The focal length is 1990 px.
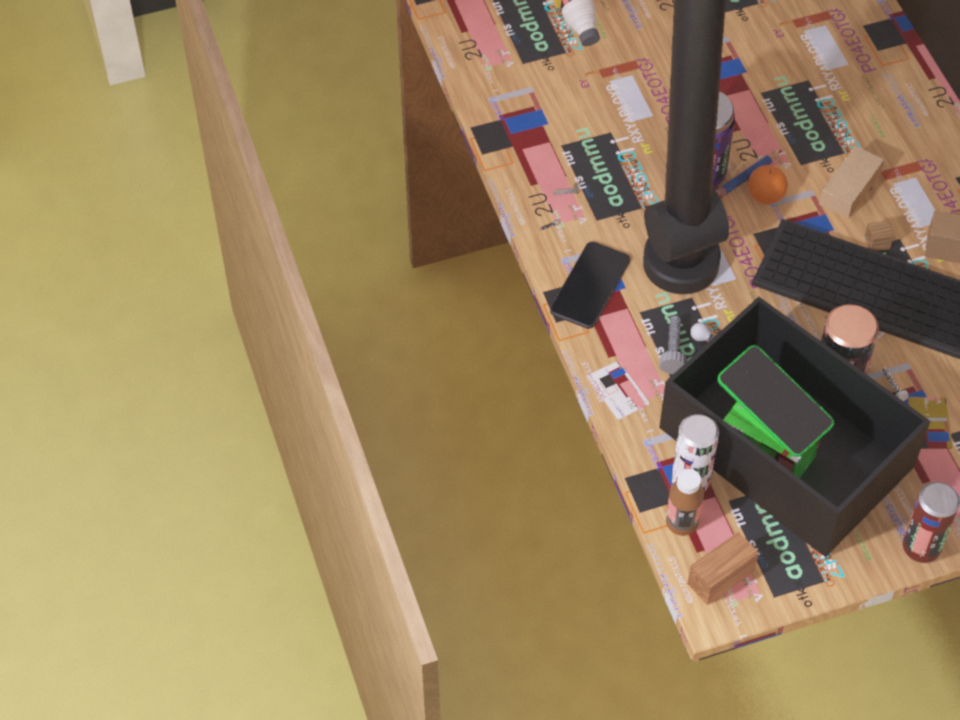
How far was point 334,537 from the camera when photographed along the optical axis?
3.036 meters

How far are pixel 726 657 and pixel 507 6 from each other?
3.865 ft

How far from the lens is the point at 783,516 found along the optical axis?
271.5 cm

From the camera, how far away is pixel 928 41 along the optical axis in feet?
10.532

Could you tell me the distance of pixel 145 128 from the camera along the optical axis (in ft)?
13.561

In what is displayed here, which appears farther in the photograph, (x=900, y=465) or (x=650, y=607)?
(x=650, y=607)

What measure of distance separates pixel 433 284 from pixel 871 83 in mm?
1061

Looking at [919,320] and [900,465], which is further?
[919,320]

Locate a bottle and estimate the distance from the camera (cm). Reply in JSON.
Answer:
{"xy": [581, 19], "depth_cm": 298.3}

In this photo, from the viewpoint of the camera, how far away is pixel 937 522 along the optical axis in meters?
2.599

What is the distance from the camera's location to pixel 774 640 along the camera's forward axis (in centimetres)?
347.2

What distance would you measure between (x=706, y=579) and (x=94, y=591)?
1342 millimetres

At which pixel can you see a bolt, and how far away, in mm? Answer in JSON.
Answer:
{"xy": [673, 353], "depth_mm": 2845}

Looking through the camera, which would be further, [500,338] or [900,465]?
[500,338]

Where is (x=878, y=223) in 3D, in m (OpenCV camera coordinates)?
(0.598, -0.205, 2.984)

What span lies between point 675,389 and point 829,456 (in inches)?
10.00

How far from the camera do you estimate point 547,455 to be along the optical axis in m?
3.685

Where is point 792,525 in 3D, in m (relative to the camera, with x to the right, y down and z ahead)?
(0.426, 0.226, 2.712)

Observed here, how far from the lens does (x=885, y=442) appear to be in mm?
2784
